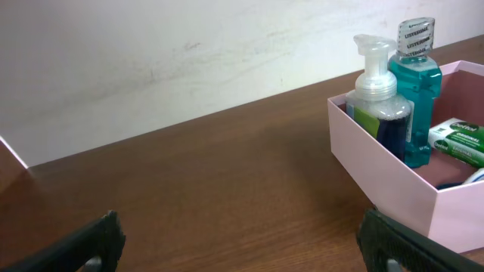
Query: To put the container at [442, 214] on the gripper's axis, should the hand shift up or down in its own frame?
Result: Down
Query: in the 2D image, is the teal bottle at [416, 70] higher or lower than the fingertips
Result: Higher
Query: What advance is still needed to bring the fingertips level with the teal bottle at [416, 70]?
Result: 18.8 centimetres
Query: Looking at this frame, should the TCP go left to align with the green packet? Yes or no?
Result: No
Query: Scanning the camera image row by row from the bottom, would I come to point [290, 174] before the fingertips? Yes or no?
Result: No
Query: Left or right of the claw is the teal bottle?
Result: Right
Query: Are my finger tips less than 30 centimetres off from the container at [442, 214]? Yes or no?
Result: Yes
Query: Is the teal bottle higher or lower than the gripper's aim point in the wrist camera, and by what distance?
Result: Up by 2.2 centimetres
